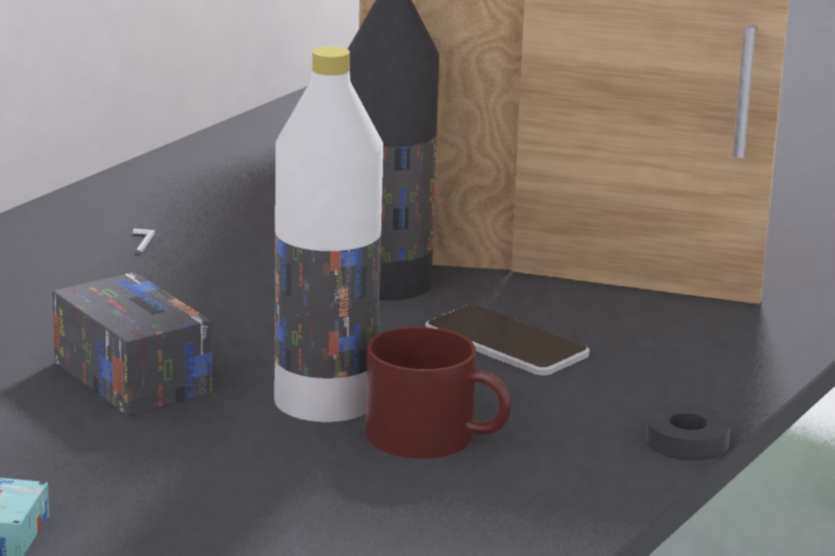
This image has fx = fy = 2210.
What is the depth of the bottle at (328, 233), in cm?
186.8
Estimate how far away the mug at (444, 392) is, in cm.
180.8
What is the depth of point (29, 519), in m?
1.639
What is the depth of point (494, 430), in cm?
180.3
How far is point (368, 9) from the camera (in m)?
2.107
